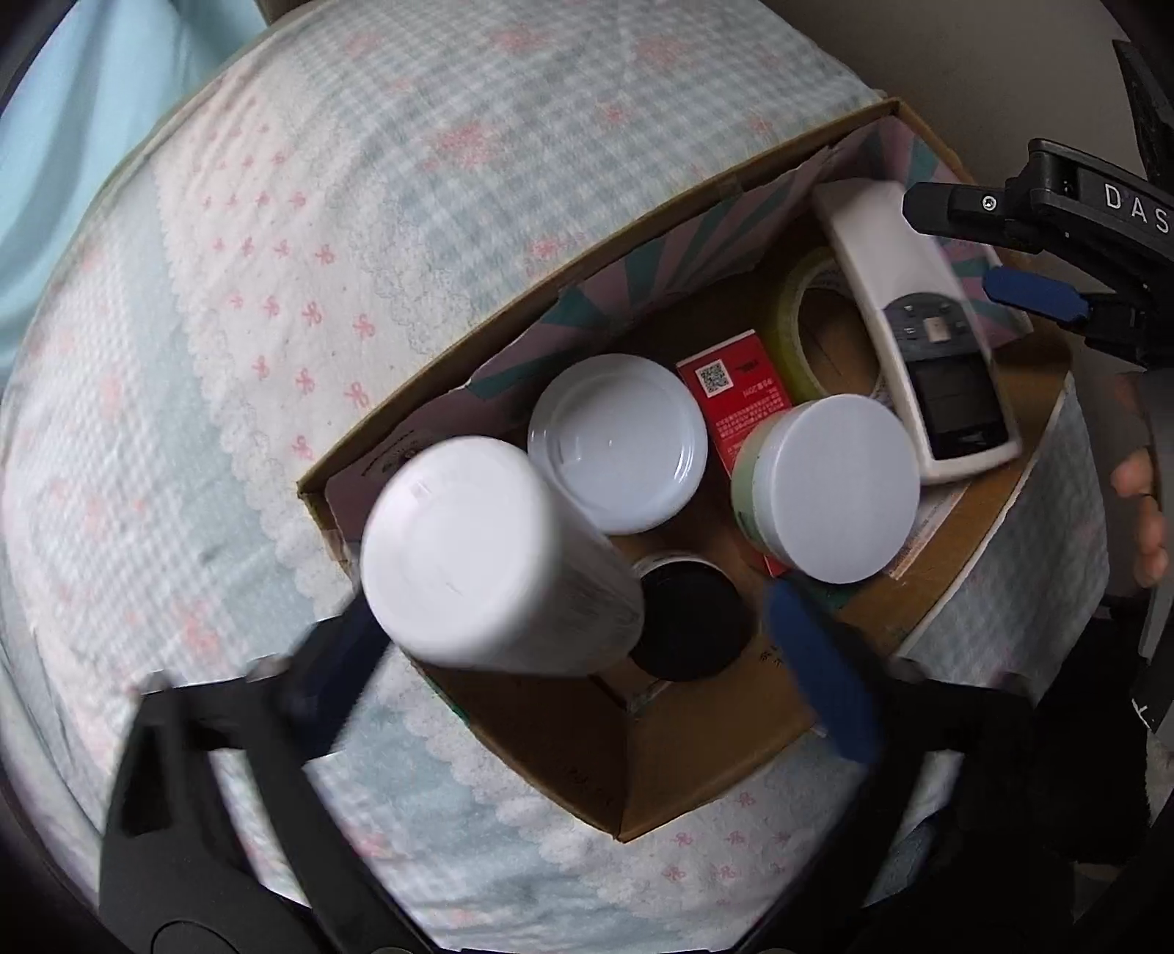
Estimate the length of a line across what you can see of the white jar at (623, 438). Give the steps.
True span ≈ 6.8 cm
Opposite edges: (560, 373), (686, 503)
Span in the image = √((686 − 560)² + (503 − 373)²) = 181 px
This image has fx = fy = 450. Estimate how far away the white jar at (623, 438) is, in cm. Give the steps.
Depth = focal length × true span ÷ span in the image = 450 × 6.8 ÷ 181 = 16.9 cm
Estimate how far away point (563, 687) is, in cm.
18.1
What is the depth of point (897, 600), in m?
0.14
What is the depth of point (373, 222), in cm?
22.7
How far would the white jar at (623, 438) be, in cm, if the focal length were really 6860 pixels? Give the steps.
Depth = focal length × true span ÷ span in the image = 6860 × 6.8 ÷ 181 = 257.7 cm
